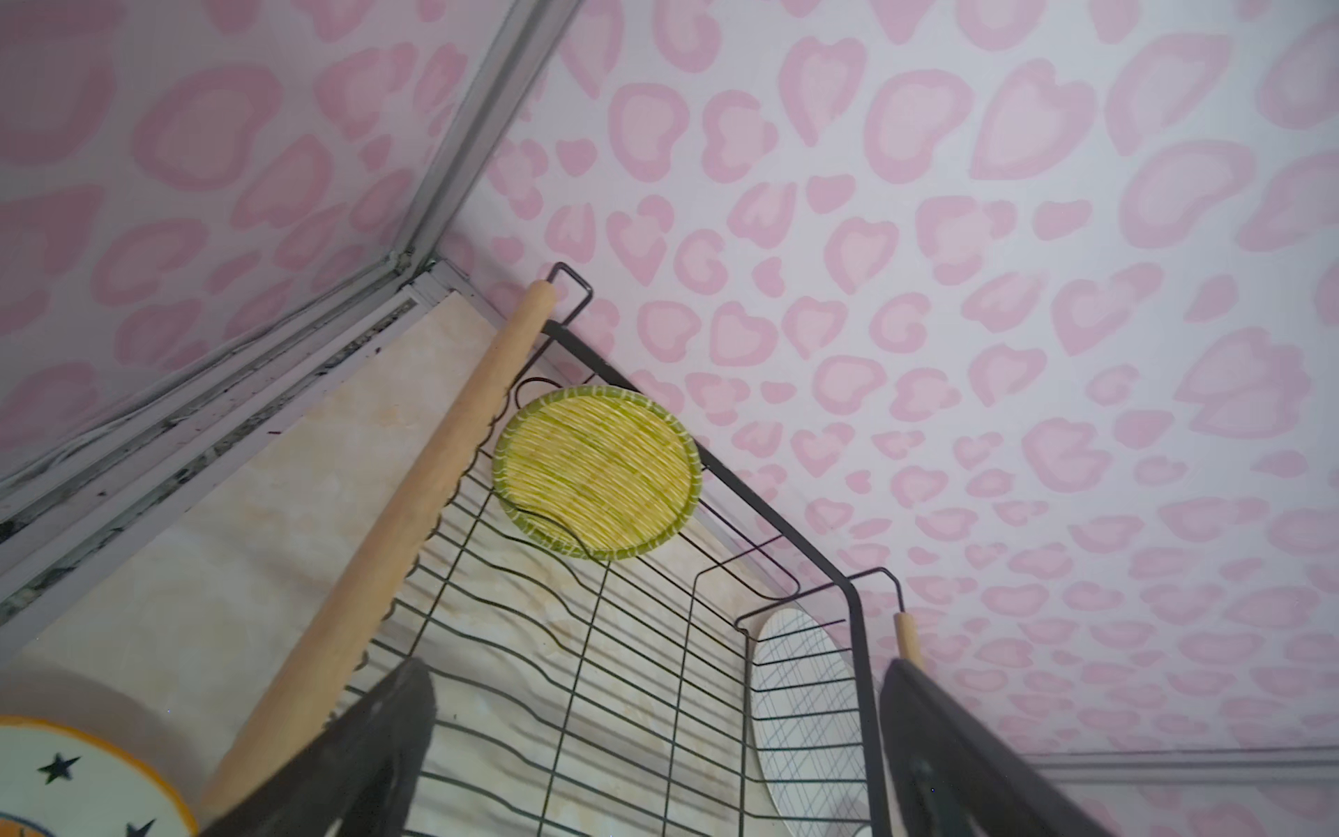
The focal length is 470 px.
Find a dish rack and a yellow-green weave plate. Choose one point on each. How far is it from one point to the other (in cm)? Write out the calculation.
Dish rack: pixel (588, 664), depth ~ 42.3 cm
Yellow-green weave plate: pixel (597, 463), depth ~ 40.7 cm
Gap in the image plane ~ 17.1 cm
Depth gap = 42.3 - 40.7 = 1.6 cm
Straight-line distance = sqrt(gap in the image plane**2 + depth gap**2) = sqrt(17.1**2 + 1.6**2) = 17.2 cm
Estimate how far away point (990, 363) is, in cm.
44.4
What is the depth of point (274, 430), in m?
0.337
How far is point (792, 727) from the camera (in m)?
0.566
